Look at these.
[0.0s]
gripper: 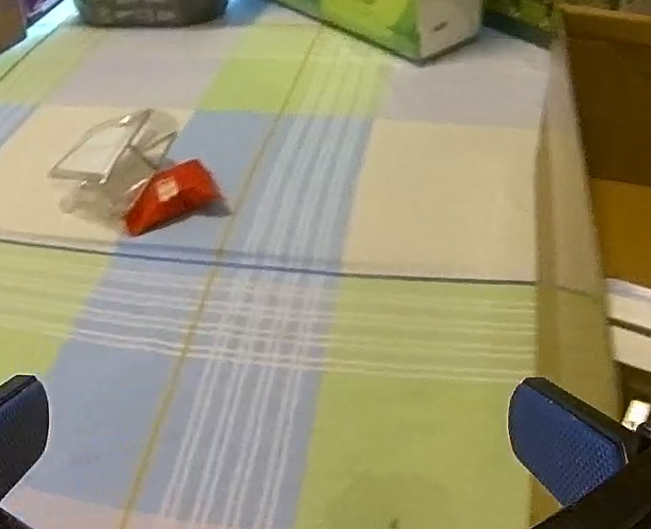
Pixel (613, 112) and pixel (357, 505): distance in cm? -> 30.6
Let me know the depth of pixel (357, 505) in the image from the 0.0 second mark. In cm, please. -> 30.9
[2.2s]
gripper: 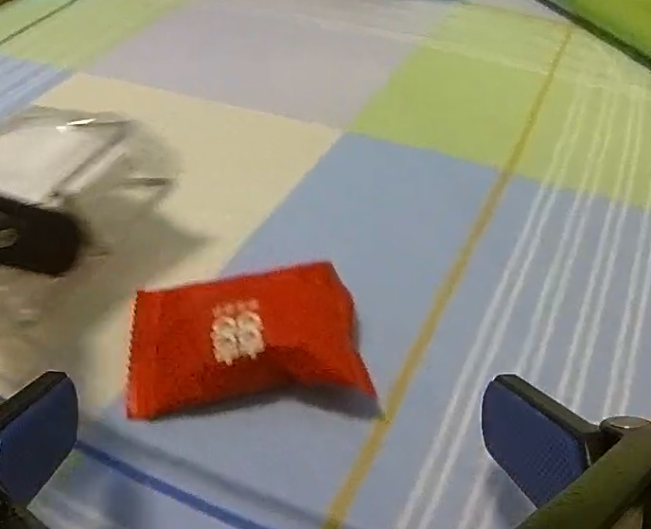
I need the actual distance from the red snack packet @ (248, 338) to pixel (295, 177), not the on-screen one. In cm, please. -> 10.2
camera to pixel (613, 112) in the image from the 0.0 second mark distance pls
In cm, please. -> 44.4
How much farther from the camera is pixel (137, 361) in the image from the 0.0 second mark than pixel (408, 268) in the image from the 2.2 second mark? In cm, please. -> 13.7
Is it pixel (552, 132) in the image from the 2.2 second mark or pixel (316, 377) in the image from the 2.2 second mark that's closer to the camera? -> pixel (316, 377) in the image from the 2.2 second mark
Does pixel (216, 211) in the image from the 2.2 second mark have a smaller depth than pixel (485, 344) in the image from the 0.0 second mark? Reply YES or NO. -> YES.
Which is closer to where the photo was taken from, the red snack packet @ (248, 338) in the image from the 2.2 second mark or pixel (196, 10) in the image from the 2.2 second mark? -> red snack packet @ (248, 338) in the image from the 2.2 second mark
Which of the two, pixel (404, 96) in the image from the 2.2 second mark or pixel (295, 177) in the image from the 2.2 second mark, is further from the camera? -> pixel (404, 96) in the image from the 2.2 second mark
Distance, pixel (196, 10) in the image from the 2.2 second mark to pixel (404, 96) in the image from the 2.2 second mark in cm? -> 14.8
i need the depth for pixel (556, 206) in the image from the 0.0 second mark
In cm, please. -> 34.0
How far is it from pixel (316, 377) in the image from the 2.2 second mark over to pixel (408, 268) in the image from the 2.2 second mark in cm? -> 6.4
